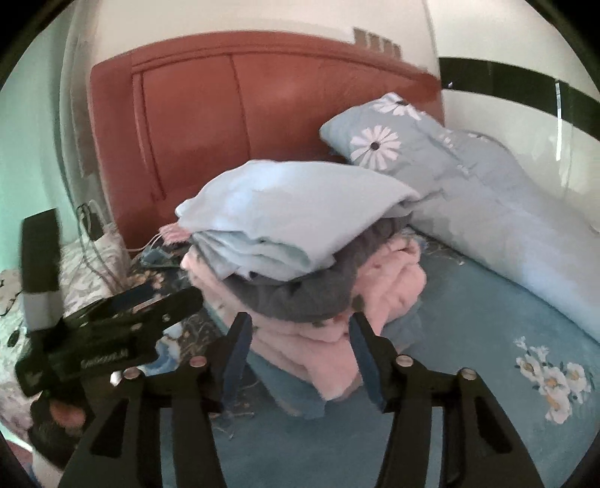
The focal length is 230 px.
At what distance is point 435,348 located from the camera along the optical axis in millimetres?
265

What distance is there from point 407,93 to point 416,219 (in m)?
0.859

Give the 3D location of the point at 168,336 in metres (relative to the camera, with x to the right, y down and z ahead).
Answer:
(-0.206, 0.126, 0.309)

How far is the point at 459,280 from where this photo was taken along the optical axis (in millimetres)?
369

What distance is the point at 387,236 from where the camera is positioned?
211 mm

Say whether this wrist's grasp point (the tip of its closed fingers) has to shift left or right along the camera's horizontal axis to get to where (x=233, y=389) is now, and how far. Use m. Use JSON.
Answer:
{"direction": "left", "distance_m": 0.026}

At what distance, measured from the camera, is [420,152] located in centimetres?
53.6

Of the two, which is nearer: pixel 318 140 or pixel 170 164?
pixel 170 164

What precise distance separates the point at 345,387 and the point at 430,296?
0.265 metres

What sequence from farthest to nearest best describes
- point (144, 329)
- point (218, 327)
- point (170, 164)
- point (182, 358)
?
point (170, 164)
point (218, 327)
point (182, 358)
point (144, 329)

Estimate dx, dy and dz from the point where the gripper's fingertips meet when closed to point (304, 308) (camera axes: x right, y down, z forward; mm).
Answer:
(3, 0, 30)

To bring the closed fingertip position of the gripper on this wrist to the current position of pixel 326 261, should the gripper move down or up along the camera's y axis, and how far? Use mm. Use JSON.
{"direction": "up", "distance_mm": 33}

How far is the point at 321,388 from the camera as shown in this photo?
16.6cm

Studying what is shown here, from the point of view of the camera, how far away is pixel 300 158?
71.0 centimetres

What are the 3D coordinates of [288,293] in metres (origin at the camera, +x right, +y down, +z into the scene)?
(-0.007, 0.027, 0.168)

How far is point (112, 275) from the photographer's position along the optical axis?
380 mm

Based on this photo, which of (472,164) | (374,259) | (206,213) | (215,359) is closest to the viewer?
(215,359)

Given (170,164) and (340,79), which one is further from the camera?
(340,79)

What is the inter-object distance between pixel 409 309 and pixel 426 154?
0.520 meters

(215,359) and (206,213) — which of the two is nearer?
(215,359)

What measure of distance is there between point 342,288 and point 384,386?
9.3 centimetres

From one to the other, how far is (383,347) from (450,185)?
0.634 meters

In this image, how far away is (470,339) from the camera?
0.861ft

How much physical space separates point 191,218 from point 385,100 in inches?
29.65

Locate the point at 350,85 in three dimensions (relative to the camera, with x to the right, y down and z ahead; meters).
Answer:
(0.196, -0.654, 0.682)

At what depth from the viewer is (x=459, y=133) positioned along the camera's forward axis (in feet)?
2.644

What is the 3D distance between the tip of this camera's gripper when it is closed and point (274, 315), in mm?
56
